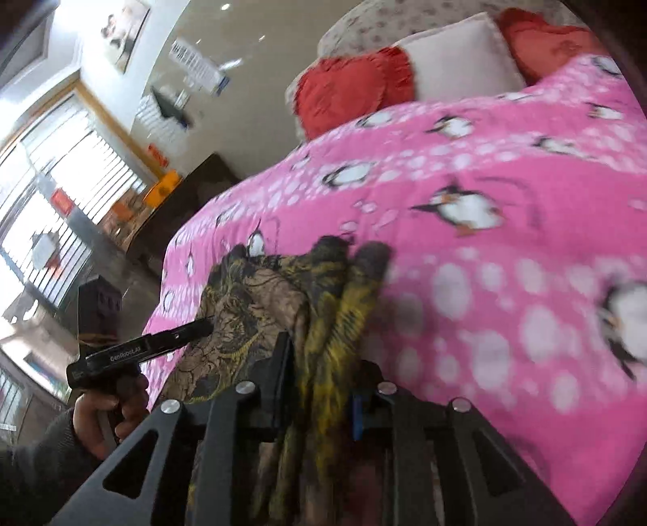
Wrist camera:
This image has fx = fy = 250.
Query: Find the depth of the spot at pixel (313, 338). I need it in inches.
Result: 4
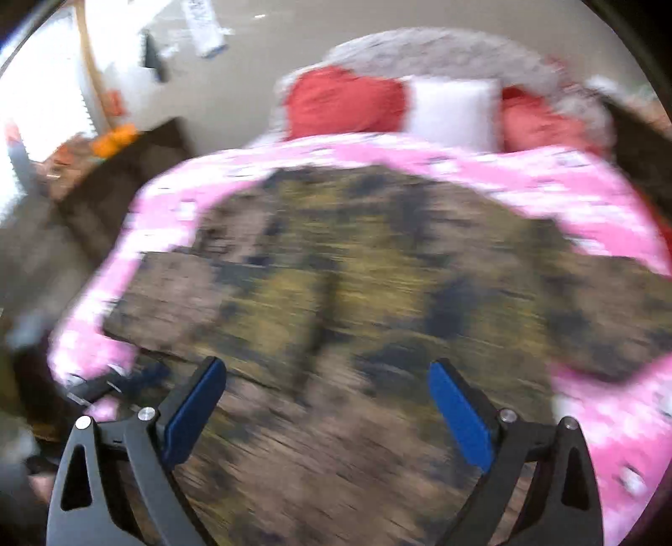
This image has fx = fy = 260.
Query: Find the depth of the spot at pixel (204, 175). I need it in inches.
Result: 13
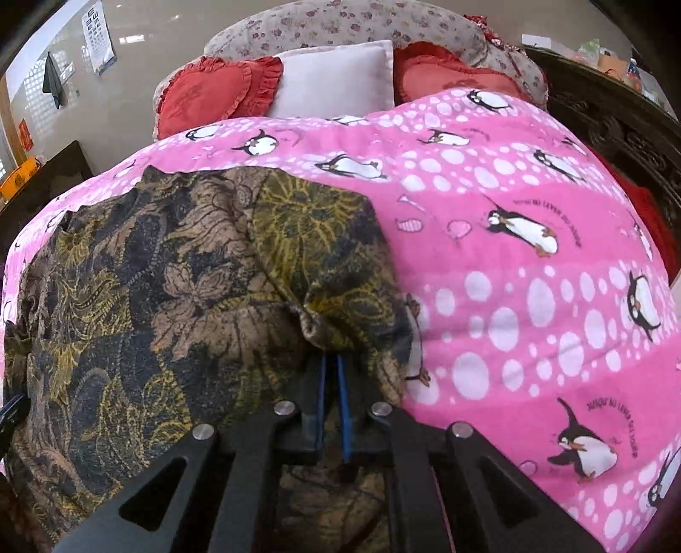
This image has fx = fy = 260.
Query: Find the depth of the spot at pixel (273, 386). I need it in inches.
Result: 4
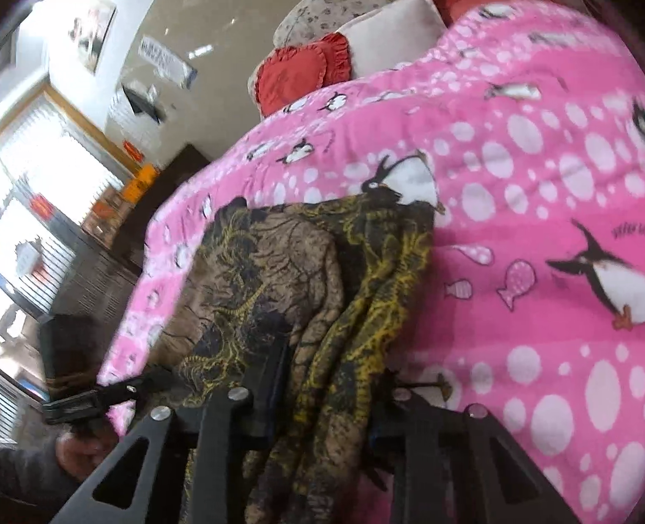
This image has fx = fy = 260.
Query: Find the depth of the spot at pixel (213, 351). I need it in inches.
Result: 6
